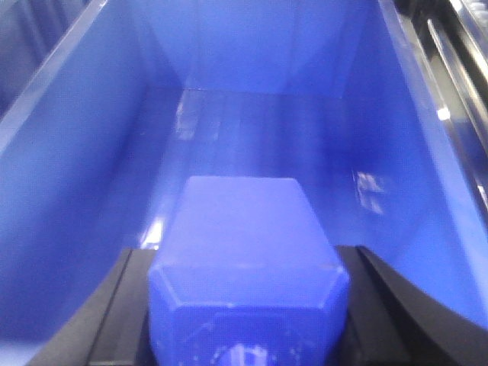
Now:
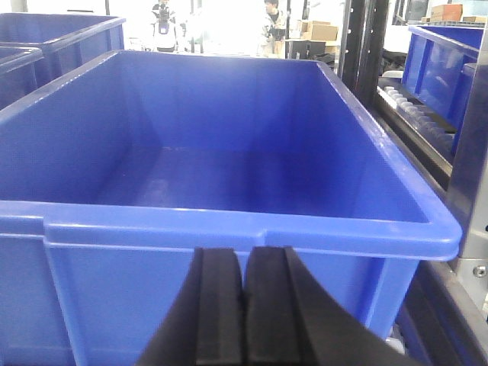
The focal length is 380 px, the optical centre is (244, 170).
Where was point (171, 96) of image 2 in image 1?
[191, 31]
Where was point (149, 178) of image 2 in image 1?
[172, 138]
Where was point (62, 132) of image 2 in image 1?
[68, 126]
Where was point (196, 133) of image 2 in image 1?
[221, 73]
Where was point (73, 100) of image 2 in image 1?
[75, 79]
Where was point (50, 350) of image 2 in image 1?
out of view
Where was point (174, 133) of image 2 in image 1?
[197, 73]
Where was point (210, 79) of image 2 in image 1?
[238, 10]
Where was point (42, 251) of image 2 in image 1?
out of view
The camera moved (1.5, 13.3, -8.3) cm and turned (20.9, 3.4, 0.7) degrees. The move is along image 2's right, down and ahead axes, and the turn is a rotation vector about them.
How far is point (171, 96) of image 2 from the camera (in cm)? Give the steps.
In image 1: (191, 31)
Lens distortion: small
With the camera's turn undone = (191, 31) rotated by (-20.9, -3.4, -0.7) degrees = (171, 176)
Shift in y = 176 − 96 = 80 px
Pixels from centre = 176 − 170 = 6 px
Depth = (focal length × move down − pixels from centre × move ahead) ÷ shift = (380 × 13.3 − 6 × (-8.3)) ÷ 80 = (5054 − (-49.8)) ÷ 80 = 5103.8 ÷ 80 = 63.8 cm
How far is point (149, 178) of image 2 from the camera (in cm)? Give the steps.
In image 1: (172, 138)
Lens distortion: small
With the camera's turn undone = (172, 138) rotated by (-20.9, -3.4, -0.7) degrees = (145, 281)
Shift in y = 281 − 178 = 103 px
Pixels from centre = 281 − 170 = 111 px
Depth = (focal length × move down − pixels from centre × move ahead) ÷ shift = (380 × 13.3 − 111 × (-8.3)) ÷ 103 = (5054 − (-921.3)) ÷ 103 = 5975.3 ÷ 103 = 58.0 cm
